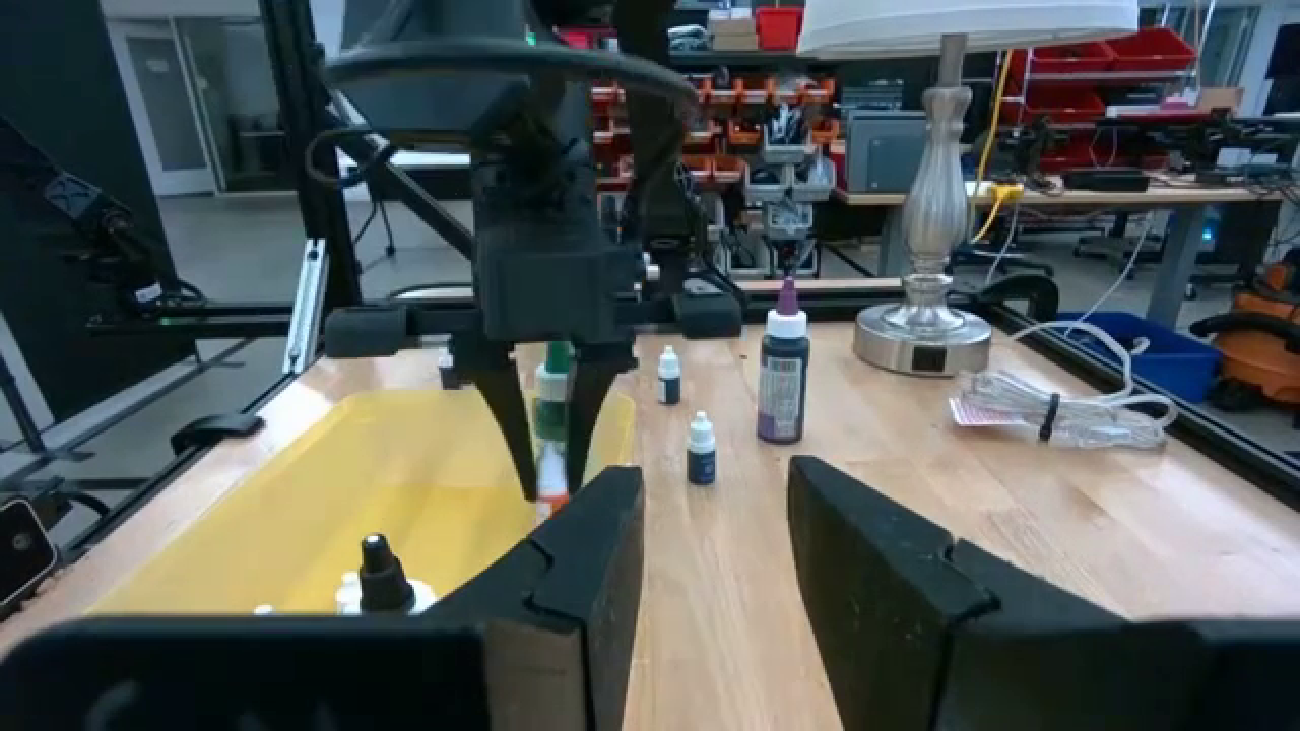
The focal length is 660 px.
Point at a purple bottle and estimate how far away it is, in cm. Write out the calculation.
Position in the image: (783, 362)
Opposite edges: (778, 441), (790, 279)
Size in the image = sqrt((790 - 778)^2 + (441 - 279)^2) = 162 px
Actual size: about 11.7 cm
Depth = focal length * actual size / size in the image = 660 * 11.7 / 162 = 47.7 cm
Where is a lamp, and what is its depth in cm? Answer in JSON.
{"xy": [919, 338], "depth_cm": 59.3}
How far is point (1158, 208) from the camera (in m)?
2.198
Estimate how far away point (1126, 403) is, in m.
0.484
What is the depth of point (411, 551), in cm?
37.1
